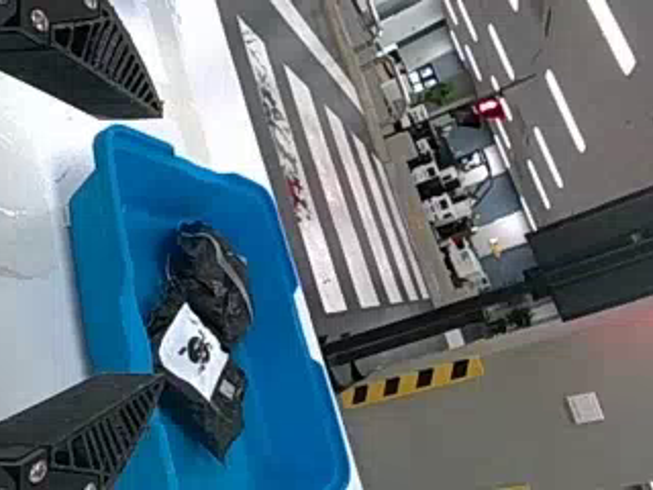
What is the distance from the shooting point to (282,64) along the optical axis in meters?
3.81

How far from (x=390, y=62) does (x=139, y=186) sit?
25.084 ft

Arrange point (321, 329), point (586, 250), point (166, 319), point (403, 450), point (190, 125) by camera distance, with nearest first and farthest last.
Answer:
1. point (166, 319)
2. point (190, 125)
3. point (586, 250)
4. point (403, 450)
5. point (321, 329)

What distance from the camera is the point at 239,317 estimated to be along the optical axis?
412mm

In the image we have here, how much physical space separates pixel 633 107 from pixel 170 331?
16.307 feet

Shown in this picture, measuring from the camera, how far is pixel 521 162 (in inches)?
290.78

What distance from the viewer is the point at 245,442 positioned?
0.44 meters

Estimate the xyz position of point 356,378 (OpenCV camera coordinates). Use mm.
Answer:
(183, 832, 2757)

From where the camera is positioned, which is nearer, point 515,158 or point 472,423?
point 472,423

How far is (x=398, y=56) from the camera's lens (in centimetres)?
730.9

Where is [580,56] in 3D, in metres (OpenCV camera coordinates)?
(2.735, -2.035, 4.734)

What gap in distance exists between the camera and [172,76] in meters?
0.56

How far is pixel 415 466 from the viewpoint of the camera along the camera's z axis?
2.31m

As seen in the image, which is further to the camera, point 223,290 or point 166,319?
point 223,290

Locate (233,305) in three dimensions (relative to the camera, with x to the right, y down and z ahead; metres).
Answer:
(-0.086, 0.056, 0.410)

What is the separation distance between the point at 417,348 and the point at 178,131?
4.46m

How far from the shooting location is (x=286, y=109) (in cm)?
346.6

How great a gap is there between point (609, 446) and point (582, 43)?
4.20 metres

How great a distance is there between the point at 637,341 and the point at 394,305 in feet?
8.47

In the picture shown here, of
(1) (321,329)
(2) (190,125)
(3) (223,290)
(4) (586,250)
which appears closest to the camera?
(3) (223,290)

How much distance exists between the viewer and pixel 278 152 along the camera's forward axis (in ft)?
9.79

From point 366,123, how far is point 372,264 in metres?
3.38
